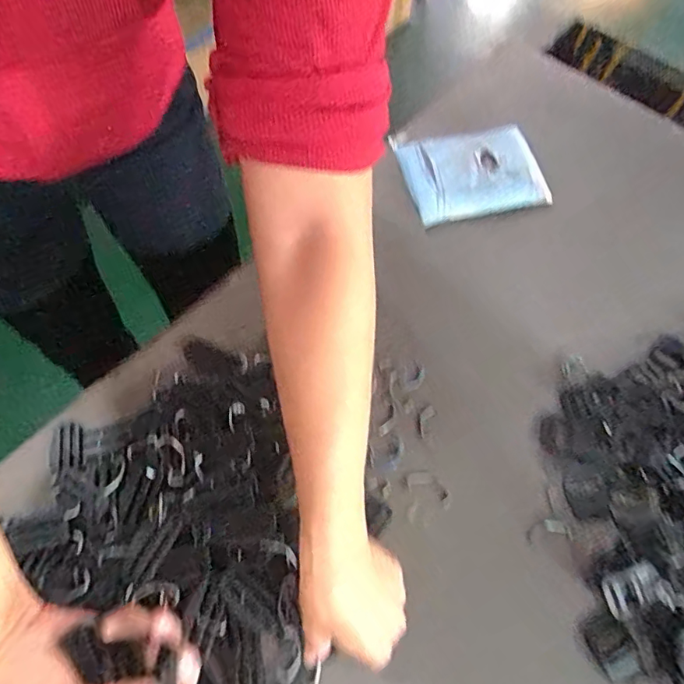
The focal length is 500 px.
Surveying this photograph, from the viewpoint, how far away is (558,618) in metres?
0.417

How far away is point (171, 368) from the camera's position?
0.495 meters

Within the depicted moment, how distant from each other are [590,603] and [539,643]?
0.055 meters

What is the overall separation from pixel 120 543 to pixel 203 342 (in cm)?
19.7

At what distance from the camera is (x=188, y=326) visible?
521mm

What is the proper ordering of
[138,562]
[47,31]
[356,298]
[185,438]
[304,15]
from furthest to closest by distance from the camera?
[185,438] > [138,562] > [47,31] > [356,298] > [304,15]

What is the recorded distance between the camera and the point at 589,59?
3.027 ft

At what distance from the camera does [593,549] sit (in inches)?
17.15

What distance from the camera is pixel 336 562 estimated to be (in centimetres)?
32.0

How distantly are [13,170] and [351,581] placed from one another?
0.397 meters

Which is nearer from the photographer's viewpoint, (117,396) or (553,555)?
(553,555)

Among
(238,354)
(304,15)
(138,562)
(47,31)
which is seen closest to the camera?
(304,15)

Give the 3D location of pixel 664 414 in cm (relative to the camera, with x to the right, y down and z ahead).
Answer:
(31.3, 7.0, 48.8)

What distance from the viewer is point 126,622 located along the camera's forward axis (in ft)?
1.019

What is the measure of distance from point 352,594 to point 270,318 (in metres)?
0.187

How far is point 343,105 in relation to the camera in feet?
0.753

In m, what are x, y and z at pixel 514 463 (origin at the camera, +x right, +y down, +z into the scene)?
(0.161, 0.114, 0.468)

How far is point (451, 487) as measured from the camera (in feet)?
1.491

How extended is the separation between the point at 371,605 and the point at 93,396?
0.323 m

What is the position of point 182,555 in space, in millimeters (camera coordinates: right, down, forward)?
(-130, 173, 409)

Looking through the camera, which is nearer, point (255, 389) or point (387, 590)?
point (387, 590)

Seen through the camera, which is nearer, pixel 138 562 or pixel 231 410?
pixel 138 562

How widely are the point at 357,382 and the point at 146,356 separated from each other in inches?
11.38
